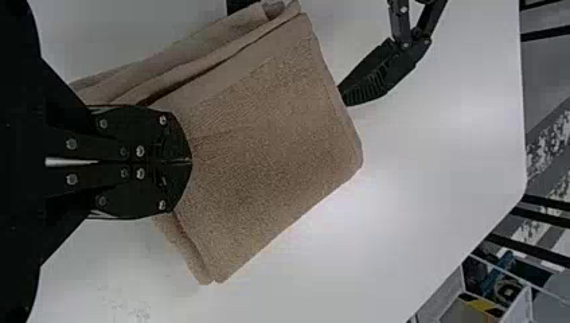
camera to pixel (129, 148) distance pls 5.6 inches.
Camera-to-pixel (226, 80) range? 8.2 inches.
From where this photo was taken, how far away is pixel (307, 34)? 8.8 inches.
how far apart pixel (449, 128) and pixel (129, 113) 17.9 inches.
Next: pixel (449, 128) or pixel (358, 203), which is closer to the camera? Pixel (358, 203).
